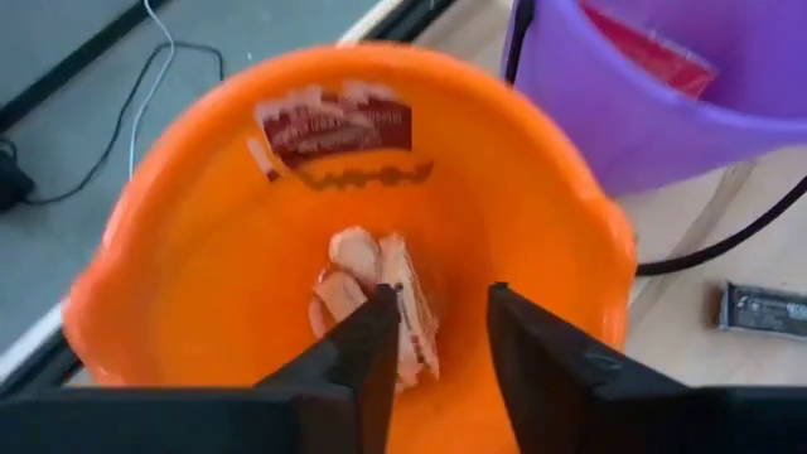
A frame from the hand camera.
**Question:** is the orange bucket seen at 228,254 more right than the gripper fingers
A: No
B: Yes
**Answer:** A: No

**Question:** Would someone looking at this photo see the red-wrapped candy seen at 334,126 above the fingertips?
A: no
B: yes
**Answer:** B: yes

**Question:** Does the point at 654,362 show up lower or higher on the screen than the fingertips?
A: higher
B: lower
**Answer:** B: lower

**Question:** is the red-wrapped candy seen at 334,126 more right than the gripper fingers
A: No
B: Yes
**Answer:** A: No

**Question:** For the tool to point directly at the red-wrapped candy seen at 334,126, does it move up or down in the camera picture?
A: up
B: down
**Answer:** A: up

